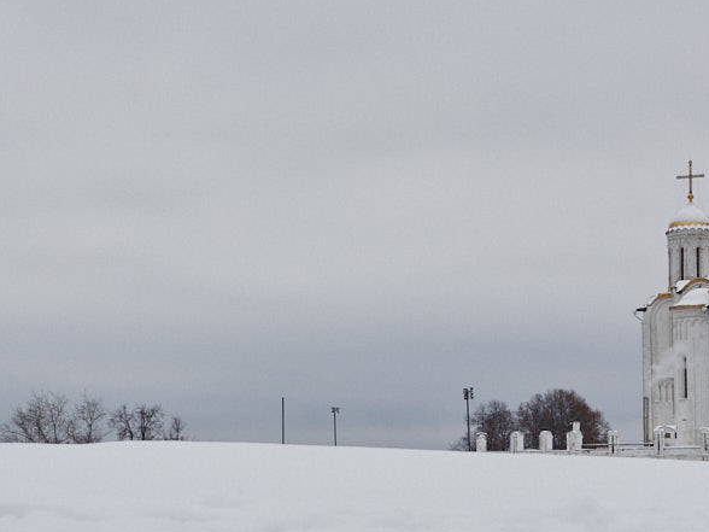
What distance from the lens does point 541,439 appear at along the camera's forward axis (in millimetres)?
72044

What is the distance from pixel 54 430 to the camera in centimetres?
6674

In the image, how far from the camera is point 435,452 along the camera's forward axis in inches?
415

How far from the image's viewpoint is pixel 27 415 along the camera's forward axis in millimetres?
66826

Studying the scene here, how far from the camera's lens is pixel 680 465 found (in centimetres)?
1056

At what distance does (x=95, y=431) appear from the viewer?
68.6 metres

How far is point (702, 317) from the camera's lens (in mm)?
76700
